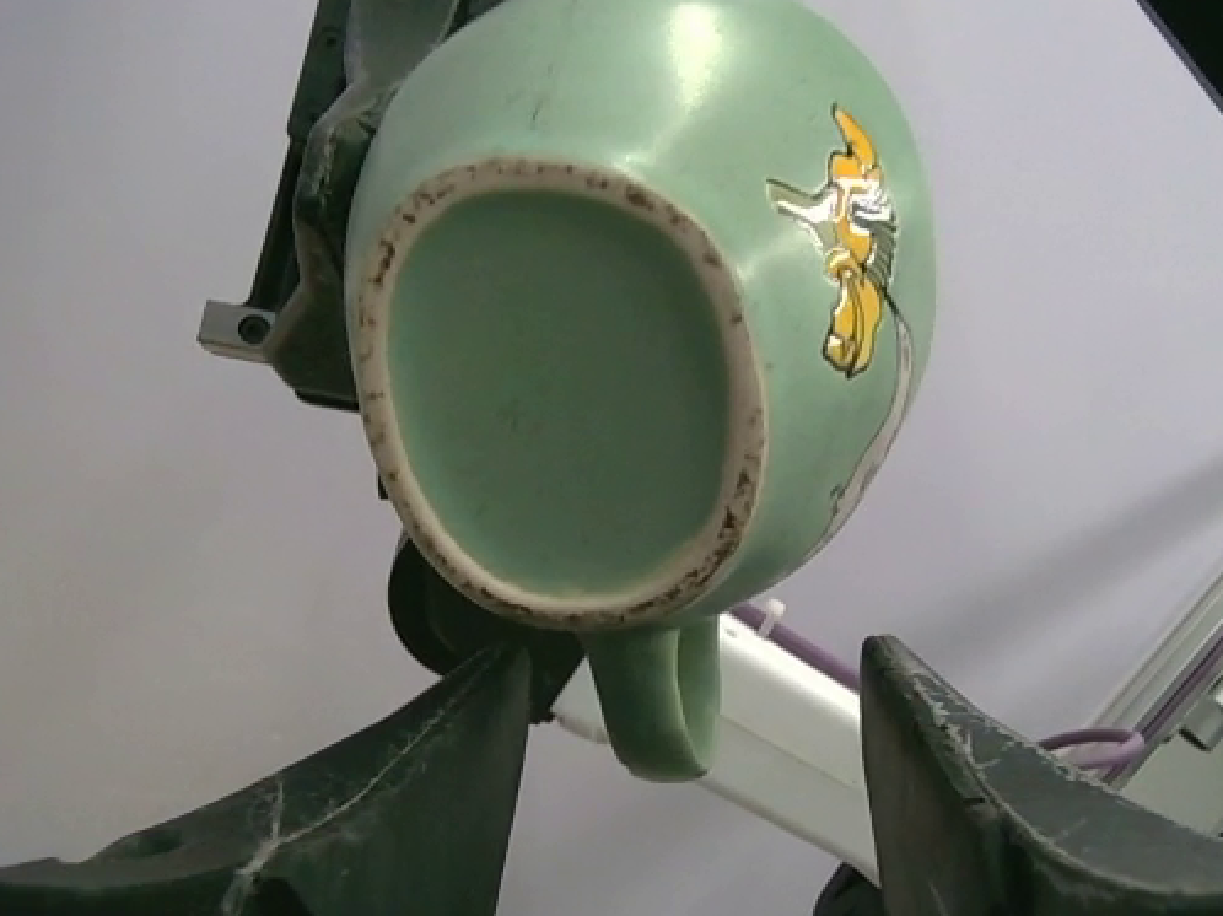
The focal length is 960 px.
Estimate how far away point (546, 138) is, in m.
0.090
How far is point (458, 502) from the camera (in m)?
0.102
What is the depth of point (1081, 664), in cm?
72.8
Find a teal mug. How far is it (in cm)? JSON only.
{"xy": [644, 254], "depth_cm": 9.0}
